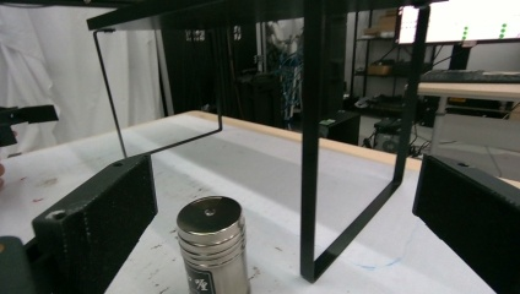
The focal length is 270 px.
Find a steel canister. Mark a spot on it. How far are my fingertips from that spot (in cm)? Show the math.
Where the fingertips would meet: pixel (280, 162), depth ~ 11.2 cm
Steel canister: pixel (210, 218), depth ~ 15.7 cm
Ahead = object depth - fingertip depth = 15.7 - 11.2 = 4.5 cm
Right of the fingertips ~ -3.8 cm
Down from the fingertips ~ 3.6 cm
Straight-line distance = sqrt(ahead**2 + right**2 + down**2) = sqrt(4.5**2 + (-3.8)**2 + 3.6**2) = 6.9 cm
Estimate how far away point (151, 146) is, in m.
0.510
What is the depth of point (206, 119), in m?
0.665
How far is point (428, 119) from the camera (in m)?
2.114
